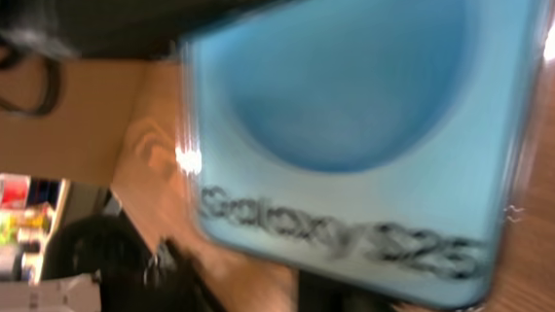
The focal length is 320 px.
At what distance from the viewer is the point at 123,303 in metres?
0.361

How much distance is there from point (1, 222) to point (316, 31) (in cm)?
241.7

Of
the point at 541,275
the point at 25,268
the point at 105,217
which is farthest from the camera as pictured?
the point at 25,268

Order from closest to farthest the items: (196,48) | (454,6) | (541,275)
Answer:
(454,6), (196,48), (541,275)

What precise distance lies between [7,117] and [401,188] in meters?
0.912

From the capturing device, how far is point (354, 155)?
0.064 meters

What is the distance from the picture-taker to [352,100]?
0.062 metres

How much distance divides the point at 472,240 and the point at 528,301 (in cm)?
23.1

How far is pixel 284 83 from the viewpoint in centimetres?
6.6

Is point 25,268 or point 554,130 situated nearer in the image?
point 554,130

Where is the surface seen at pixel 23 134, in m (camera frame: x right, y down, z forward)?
(-0.607, -0.051, 0.726)

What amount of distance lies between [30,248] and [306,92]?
239.7cm

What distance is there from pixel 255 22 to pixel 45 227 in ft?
7.556

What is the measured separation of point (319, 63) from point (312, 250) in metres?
0.041

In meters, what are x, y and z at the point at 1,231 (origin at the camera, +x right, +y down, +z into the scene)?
(-1.646, 0.454, 1.807)

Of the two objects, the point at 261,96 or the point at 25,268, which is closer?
the point at 261,96

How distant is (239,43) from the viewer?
0.068 meters

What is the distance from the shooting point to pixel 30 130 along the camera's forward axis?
73.2 cm

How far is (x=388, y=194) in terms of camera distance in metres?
0.063

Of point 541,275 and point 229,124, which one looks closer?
point 229,124

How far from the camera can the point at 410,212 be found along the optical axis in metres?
0.062

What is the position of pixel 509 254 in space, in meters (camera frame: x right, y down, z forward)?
(0.168, 0.071, 0.234)

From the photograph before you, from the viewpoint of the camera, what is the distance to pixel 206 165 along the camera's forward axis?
80mm
